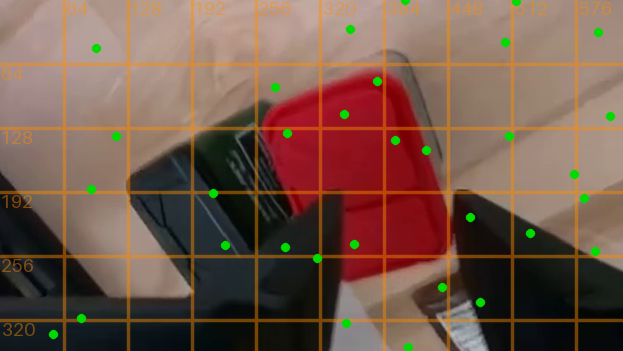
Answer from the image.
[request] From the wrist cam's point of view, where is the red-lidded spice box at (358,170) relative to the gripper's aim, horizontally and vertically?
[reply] 9 millimeters left and 1 millimeter up
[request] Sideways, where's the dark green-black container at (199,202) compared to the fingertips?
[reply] 62 millimeters left
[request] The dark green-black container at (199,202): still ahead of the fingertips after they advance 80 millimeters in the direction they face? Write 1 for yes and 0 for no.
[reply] 0
